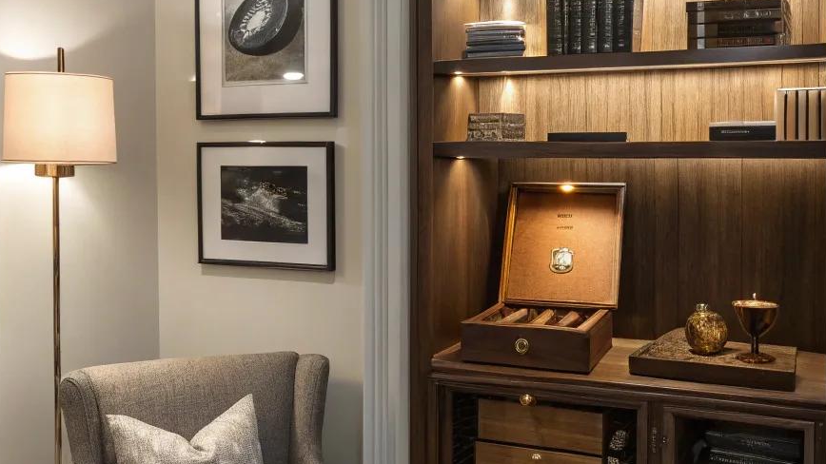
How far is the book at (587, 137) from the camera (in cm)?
254.9
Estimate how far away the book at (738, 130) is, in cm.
234.2
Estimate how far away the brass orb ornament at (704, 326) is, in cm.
248.4
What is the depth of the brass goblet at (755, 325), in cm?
244.9
